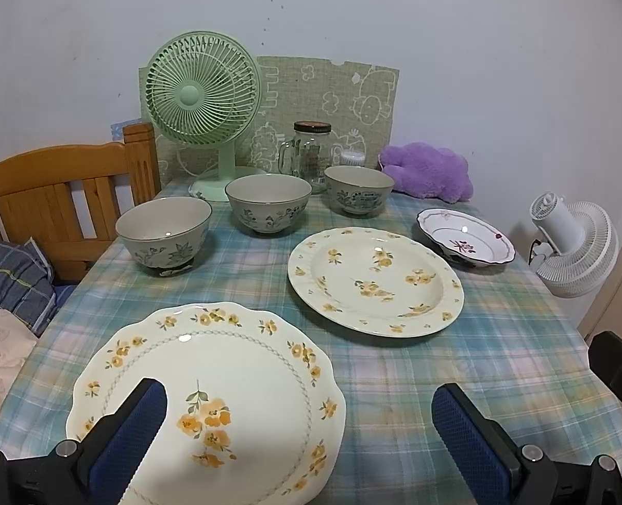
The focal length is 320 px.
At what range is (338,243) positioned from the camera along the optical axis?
418 millimetres

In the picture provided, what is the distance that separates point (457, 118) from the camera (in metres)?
0.672

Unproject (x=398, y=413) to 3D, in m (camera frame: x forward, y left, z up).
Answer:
(0.237, -0.076, -0.134)

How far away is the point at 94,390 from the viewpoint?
196 millimetres

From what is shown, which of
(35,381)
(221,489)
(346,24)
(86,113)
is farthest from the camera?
(86,113)

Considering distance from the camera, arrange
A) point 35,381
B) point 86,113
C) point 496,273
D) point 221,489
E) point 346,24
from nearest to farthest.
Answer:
1. point 221,489
2. point 35,381
3. point 496,273
4. point 346,24
5. point 86,113

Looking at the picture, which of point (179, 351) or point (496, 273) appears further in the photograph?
point (496, 273)

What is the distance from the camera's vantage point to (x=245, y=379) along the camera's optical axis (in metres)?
0.249

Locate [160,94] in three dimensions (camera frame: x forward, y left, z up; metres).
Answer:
(0.445, 0.249, 0.277)

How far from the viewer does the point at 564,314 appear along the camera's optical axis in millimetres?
366

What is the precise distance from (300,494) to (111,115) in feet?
2.785

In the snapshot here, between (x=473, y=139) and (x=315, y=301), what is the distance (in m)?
0.664

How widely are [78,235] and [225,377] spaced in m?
0.843

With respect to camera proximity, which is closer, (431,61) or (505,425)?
(505,425)

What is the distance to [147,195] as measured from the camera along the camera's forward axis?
71.3 centimetres

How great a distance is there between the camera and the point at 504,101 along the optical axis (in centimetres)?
63.5

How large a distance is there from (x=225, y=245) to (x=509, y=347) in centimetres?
40.4

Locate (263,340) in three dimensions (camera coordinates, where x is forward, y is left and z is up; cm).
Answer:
(27.2, 4.3, -7.8)

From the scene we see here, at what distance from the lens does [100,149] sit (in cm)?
64.2

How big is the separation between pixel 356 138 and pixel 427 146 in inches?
6.48

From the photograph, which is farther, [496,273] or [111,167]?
[111,167]

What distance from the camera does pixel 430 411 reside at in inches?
9.40

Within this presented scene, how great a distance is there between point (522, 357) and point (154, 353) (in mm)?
396
